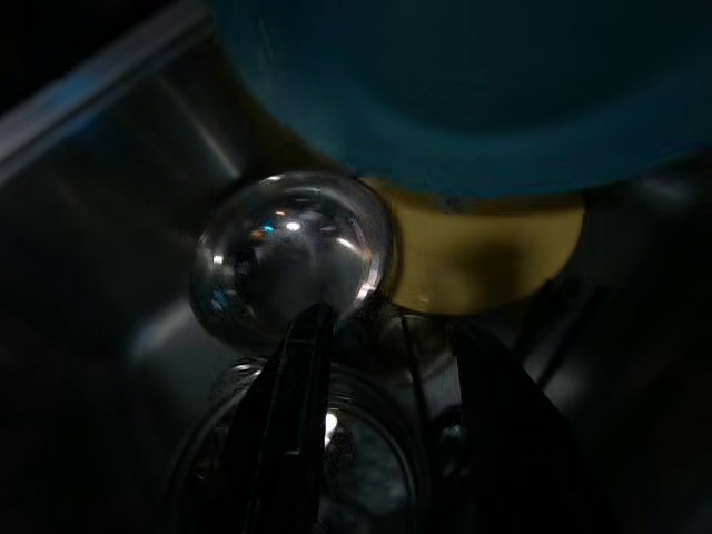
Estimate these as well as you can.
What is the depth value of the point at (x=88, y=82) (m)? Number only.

0.280

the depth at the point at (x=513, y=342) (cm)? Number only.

34.4

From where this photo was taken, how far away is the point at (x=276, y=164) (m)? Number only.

0.402

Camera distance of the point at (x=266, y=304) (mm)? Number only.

345

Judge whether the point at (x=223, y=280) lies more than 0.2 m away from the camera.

yes

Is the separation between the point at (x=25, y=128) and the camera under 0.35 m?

yes

